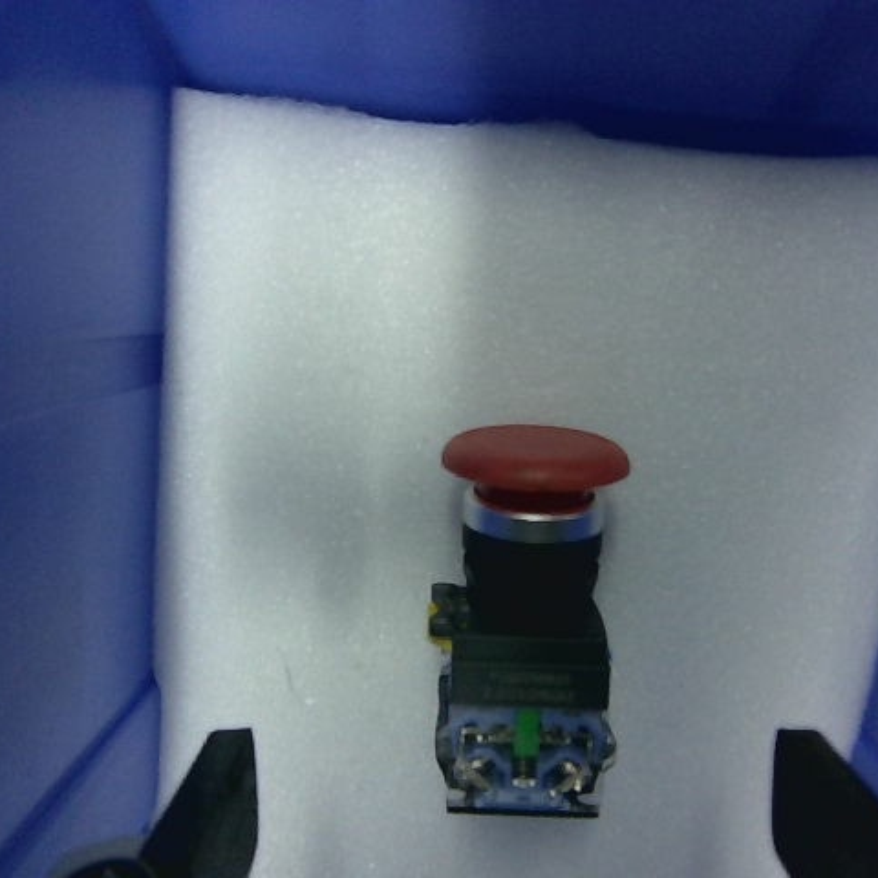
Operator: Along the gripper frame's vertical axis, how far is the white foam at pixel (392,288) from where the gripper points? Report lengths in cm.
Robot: Up 9 cm
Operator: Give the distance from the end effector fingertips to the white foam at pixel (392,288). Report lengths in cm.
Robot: Roughly 10 cm
